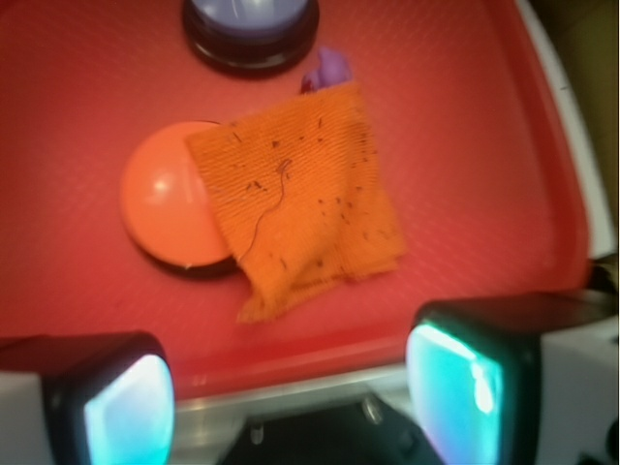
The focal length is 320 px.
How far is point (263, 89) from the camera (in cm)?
20.1
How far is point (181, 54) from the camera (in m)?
0.199
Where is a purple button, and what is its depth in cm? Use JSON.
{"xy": [250, 23], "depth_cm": 18.0}
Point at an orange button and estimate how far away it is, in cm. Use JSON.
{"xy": [165, 204], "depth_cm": 15.2}
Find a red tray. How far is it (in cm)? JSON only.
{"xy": [77, 96], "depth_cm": 18.9}
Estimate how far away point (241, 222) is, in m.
0.139
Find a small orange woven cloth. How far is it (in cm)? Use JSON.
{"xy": [299, 198], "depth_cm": 15.1}
